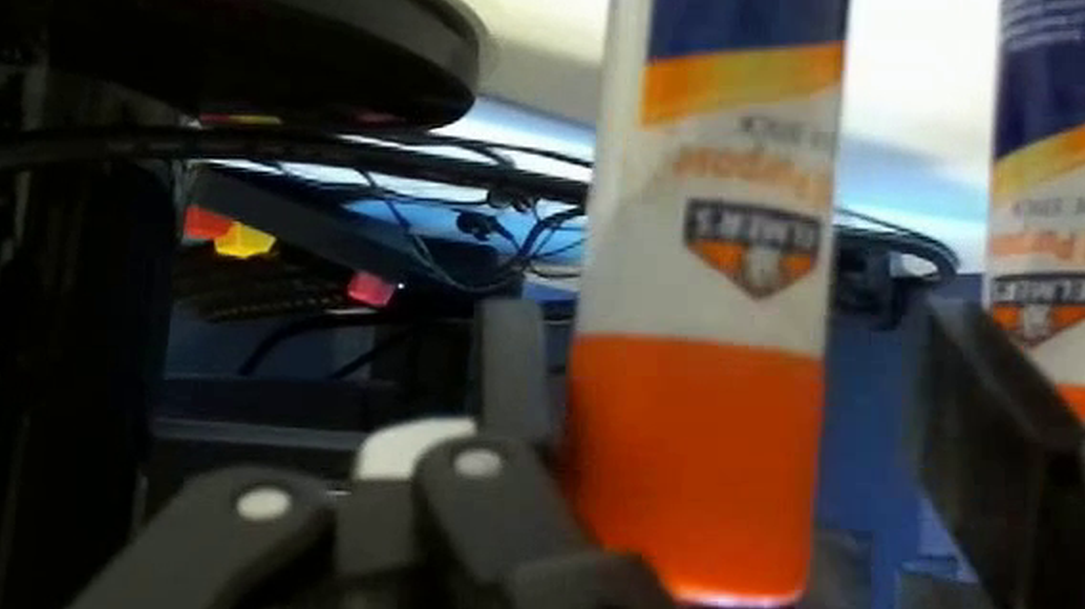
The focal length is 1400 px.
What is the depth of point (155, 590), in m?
0.103
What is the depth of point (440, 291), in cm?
63.4
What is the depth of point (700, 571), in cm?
13.9
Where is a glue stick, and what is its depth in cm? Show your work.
Position in the image: (724, 62)
Edge pixels: (604, 97), (836, 114)
Apparent span = √((836 − 604)² + (114 − 97)²) = 233 px
Physical span ≈ 2.5 cm
Distance from the camera = focal length × physical span / apparent span = 1400 × 2.5 / 233 = 15.0 cm
